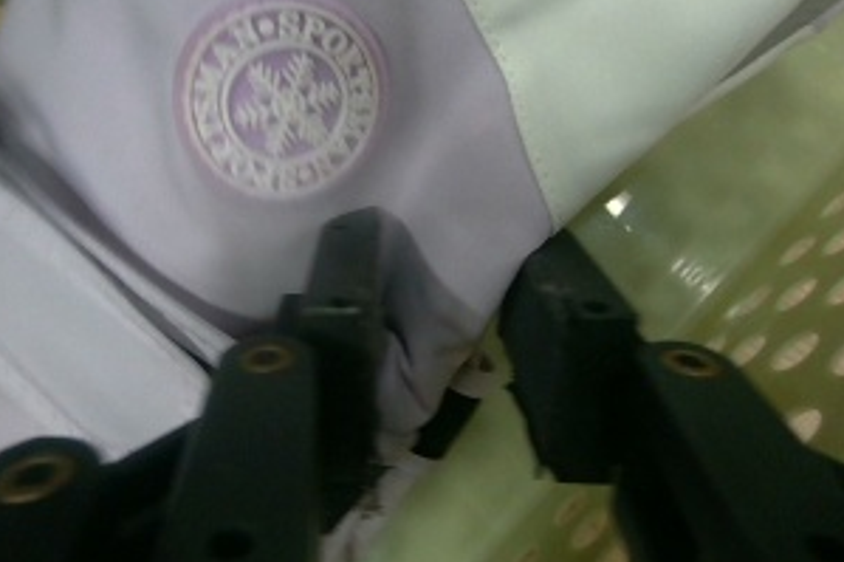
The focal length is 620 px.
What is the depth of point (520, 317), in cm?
8.7
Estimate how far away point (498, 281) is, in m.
0.094
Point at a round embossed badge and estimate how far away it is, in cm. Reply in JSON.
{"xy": [278, 69], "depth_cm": 8.7}
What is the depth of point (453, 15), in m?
0.089
